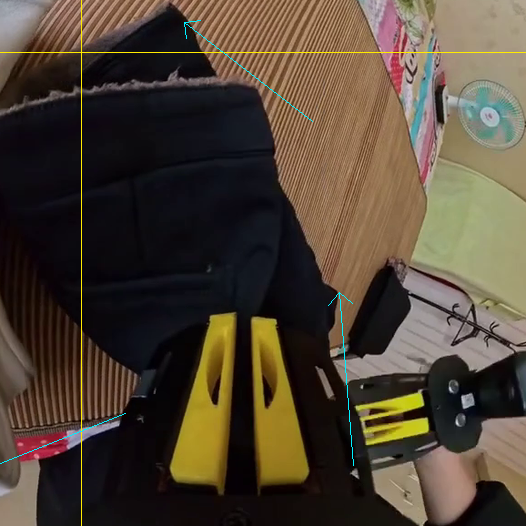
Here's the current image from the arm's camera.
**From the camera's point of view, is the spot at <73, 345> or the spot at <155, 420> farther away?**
the spot at <73, 345>

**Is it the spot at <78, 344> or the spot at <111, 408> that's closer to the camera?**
the spot at <78, 344>

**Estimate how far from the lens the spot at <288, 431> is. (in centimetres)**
approx. 6.3 centimeters

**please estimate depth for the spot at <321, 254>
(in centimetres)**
approx. 47.4 centimeters

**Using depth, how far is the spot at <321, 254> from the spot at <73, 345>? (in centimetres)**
approx. 41.4 centimeters

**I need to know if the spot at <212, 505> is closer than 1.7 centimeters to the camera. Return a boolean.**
false

